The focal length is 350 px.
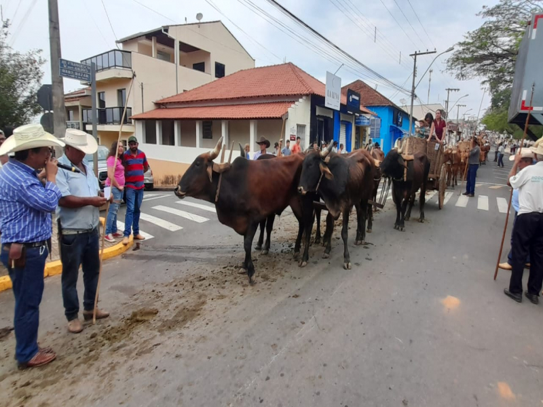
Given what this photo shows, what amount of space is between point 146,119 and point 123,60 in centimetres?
433

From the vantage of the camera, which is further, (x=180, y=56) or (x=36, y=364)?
(x=180, y=56)

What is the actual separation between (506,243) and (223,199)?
5.61 metres

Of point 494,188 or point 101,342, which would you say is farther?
point 494,188

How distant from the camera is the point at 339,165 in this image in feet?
18.3

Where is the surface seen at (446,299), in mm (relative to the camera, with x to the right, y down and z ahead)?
(2217, 1211, 4227)

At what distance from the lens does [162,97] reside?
25.2 m

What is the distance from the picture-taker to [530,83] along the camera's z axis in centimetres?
637

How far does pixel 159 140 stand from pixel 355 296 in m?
21.6

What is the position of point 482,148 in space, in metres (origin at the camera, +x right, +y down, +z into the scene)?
(16.39, -4.29, 25.72)

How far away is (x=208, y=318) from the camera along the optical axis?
3.94 meters

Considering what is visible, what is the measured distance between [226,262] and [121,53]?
2287 cm

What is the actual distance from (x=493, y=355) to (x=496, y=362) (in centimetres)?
12

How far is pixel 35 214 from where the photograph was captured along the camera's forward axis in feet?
10.3

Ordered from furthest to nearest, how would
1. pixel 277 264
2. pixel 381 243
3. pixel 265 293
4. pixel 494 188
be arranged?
pixel 494 188
pixel 381 243
pixel 277 264
pixel 265 293

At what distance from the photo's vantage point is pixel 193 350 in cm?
334

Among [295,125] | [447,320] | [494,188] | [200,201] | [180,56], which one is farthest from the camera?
[180,56]

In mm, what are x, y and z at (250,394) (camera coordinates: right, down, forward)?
(-160, 1494, 2740)

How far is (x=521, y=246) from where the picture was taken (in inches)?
159

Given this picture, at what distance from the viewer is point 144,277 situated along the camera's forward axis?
17.5 ft

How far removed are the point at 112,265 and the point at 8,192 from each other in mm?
3175

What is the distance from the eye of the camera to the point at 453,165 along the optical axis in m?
14.1

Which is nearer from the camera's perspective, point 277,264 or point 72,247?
point 72,247
